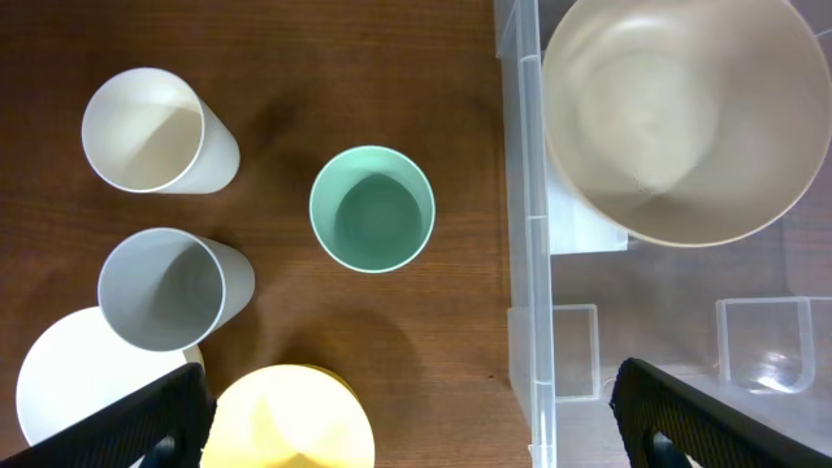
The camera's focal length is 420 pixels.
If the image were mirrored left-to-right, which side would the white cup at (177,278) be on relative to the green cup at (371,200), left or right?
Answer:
Right.
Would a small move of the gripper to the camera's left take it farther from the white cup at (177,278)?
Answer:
No.
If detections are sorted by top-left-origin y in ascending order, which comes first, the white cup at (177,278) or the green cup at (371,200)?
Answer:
The green cup.
